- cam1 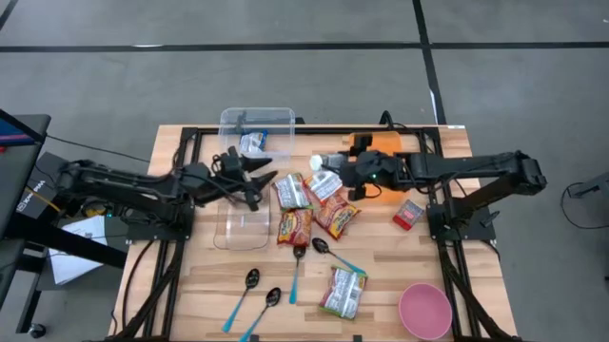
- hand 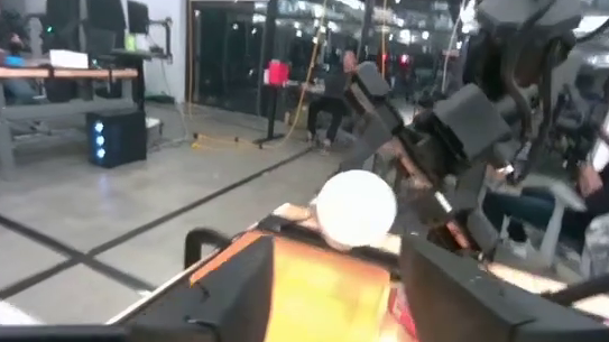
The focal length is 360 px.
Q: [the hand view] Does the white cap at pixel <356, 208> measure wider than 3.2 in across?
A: no
